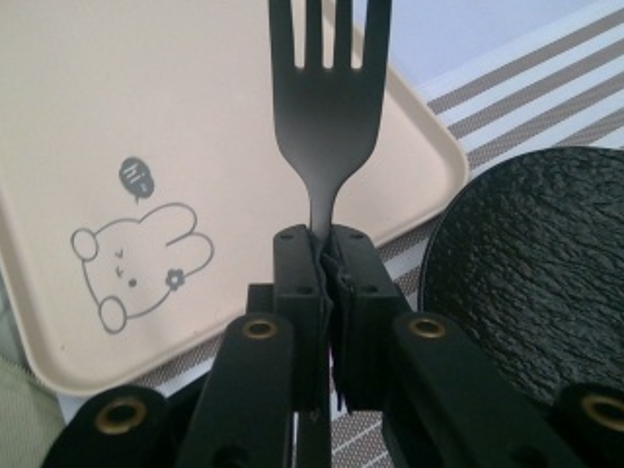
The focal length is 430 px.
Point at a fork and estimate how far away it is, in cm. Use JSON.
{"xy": [326, 96], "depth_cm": 9.9}
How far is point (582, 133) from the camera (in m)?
0.276
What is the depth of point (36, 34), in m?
0.313
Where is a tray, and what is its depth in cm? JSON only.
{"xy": [141, 190], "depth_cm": 26.1}
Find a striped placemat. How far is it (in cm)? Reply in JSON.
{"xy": [587, 82], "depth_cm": 29.2}
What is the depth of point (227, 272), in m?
0.239
